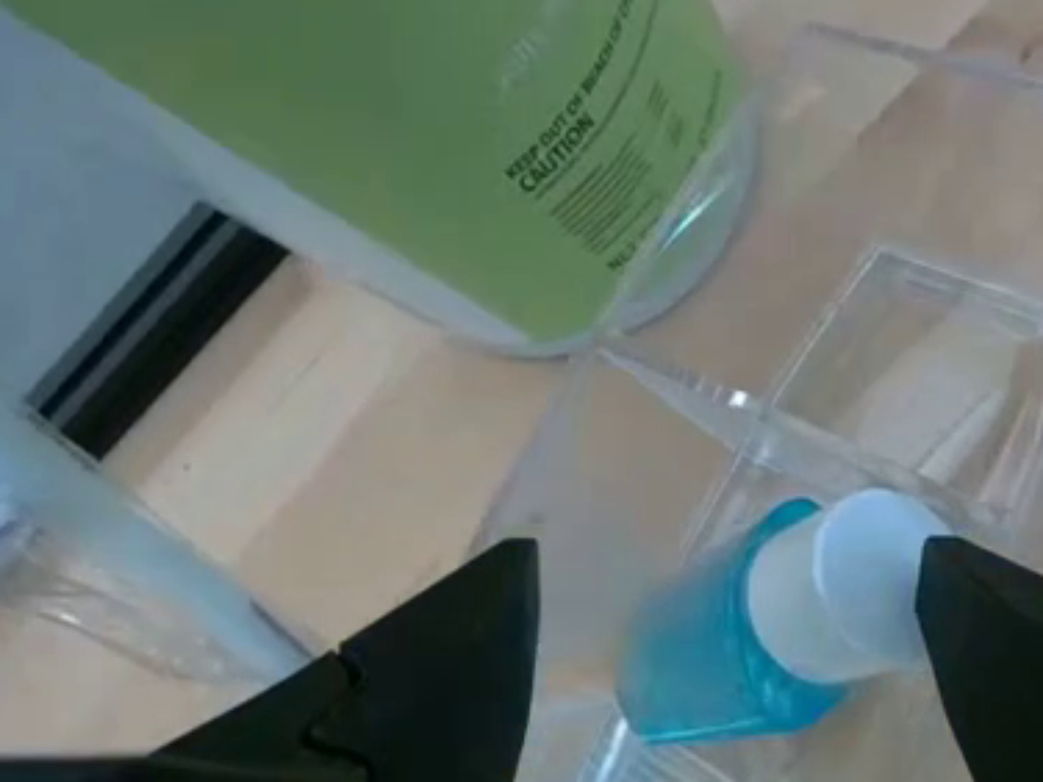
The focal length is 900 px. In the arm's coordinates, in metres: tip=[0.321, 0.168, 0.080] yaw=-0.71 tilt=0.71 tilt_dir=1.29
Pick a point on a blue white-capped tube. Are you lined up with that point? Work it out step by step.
Blue white-capped tube: pixel (717, 666)
Where the gripper would land if lowered vertically: (751, 578)
Offset right in the picture: about -0.009 m
Offset up in the picture: about -0.011 m
Picture right, in the arm's axes = (cos(yaw), sin(yaw)) = (cos(-0.71), sin(-0.71)) = (0.758, -0.652)
Picture up, in the arm's axes = (-sin(yaw), cos(yaw)) = (0.652, 0.758)
Move = offset right * picture right + offset up * picture up = -0.009 * (0.758, -0.652) + (-0.011) * (0.652, 0.758) = (-0.014, -0.002) m
New position = tip + move = (0.321, 0.168) + (-0.014, -0.002) = (0.307, 0.166) m
Length of the move = sqrt((-0.014)^2 + (-0.002)^2) = 0.014 m
Lined up (within 0.02 m)? 0.014 < 0.02, so yes
